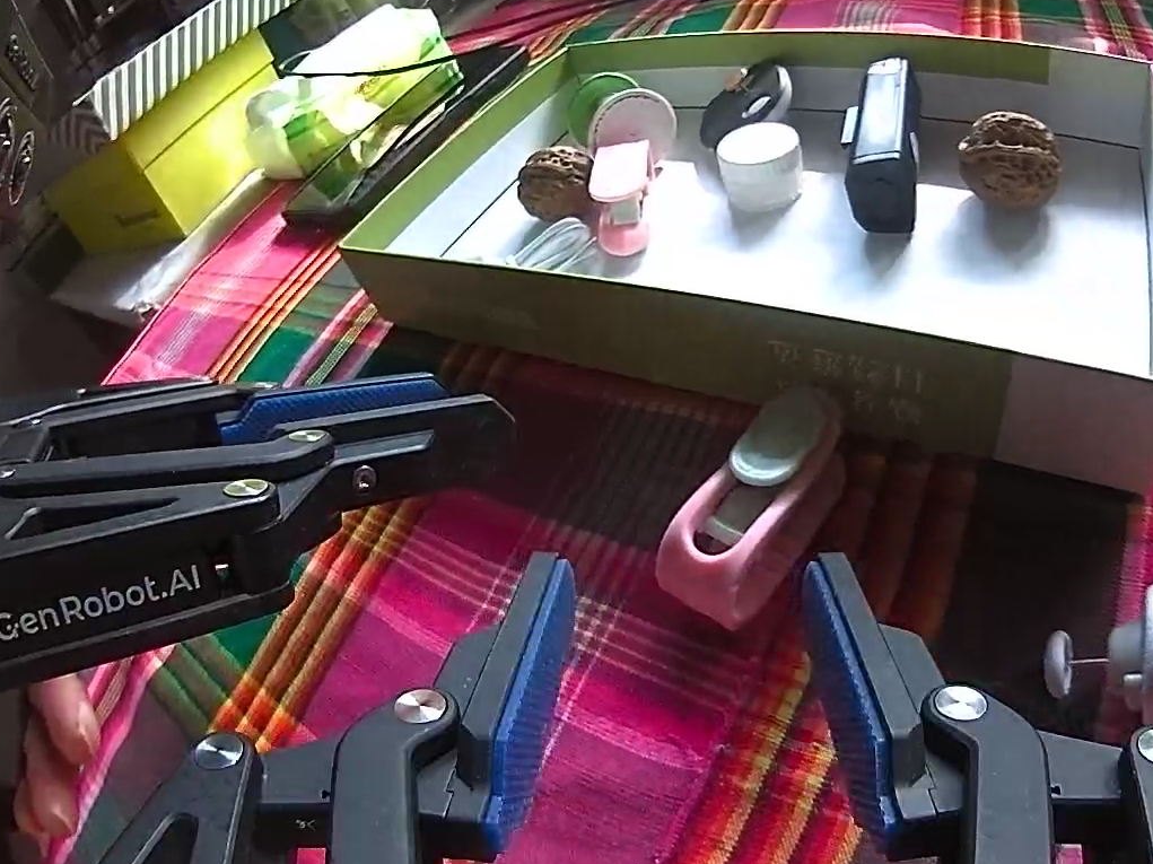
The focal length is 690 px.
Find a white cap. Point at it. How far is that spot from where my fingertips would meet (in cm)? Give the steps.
Where the fingertips would meet: pixel (686, 586), depth ≈ 12.9 cm
White cap: pixel (758, 157), depth ≈ 20.4 cm
Ahead = object depth − fingertip depth = 20.4 − 12.9 = 7.5 cm
Right of the fingertips ≈ 2.3 cm
Down from the fingertips ≈ -11.0 cm
Total distance = √(ahead² + right² + down²) = √(7.5² + 2.3² + (-11.0)²) = 13.5 cm
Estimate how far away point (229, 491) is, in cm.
8.3
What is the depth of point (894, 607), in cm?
12.8
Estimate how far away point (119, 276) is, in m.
0.399
